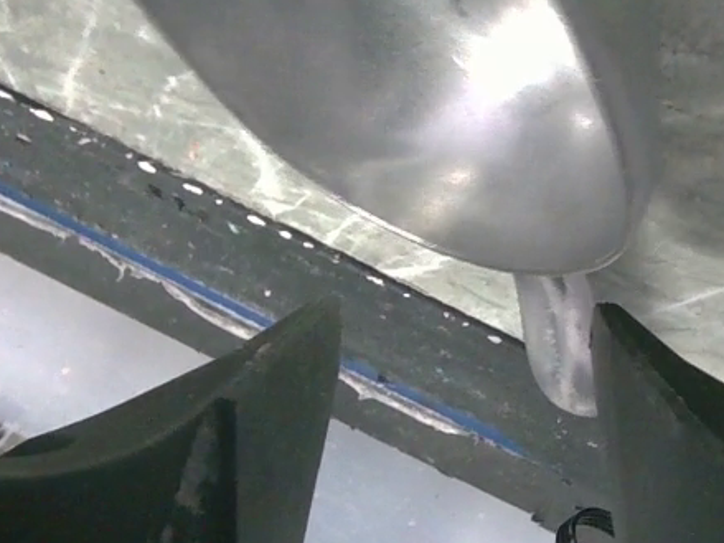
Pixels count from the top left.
If you stretched a string from the surface at (329,220) straight to the surface at (683,174), how long would it be? In centimeters, please. Digits only.
=> 10.7
What's the z-distance of the surface at (419,316) from the camera? In centimeters, please. Digits only.
=> 23.0
Tell which is farther away: the surface at (683,174) or the surface at (243,154).
=> surface at (243,154)
How far is the surface at (520,301) from where the picture was taken? In centimeters, please. Digits only.
=> 18.4
how far is the surface at (520,301) from the surface at (243,154) in real life
In centimeters, please. Digits only.
=> 8.9
What is the true 3D distance from the surface at (419,316) to the surface at (150,259)? In centimeters, please. Digits only.
=> 11.5
Can you tell me whether the surface at (150,259) or the surface at (296,349) is closer to the camera?
=> surface at (296,349)
Can you tell how far the surface at (329,220) is from the camera? In centimeters, please. Digits only.
=> 21.5
